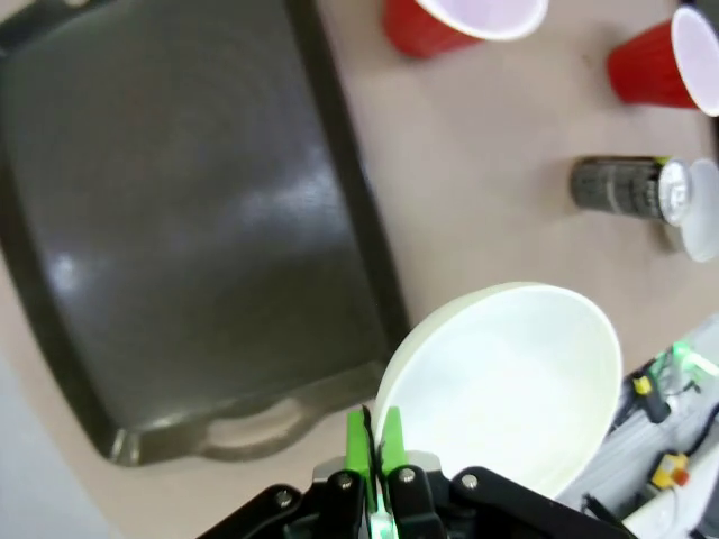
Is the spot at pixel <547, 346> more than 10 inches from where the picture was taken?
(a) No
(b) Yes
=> (a) No
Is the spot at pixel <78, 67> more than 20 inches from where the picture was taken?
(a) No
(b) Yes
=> (a) No
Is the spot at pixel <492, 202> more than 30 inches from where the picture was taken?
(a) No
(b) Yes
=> (a) No
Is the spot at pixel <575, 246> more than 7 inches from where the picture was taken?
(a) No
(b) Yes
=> (b) Yes
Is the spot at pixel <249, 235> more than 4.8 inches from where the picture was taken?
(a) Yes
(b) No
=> (a) Yes
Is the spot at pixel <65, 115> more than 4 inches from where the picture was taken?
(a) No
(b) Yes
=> (b) Yes
